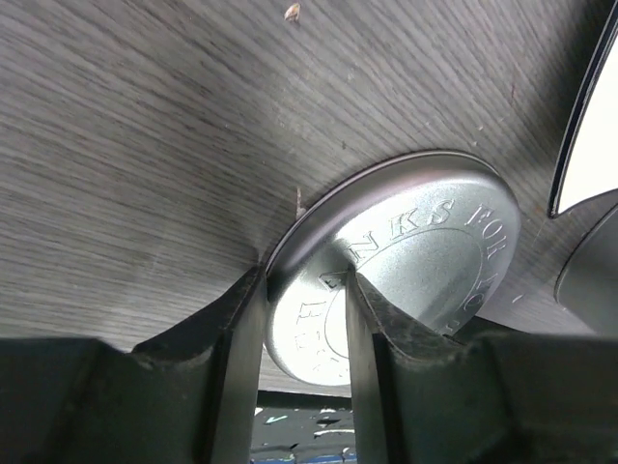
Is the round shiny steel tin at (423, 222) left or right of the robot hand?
Should be right.

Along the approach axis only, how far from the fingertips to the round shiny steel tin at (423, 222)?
0.015 m.

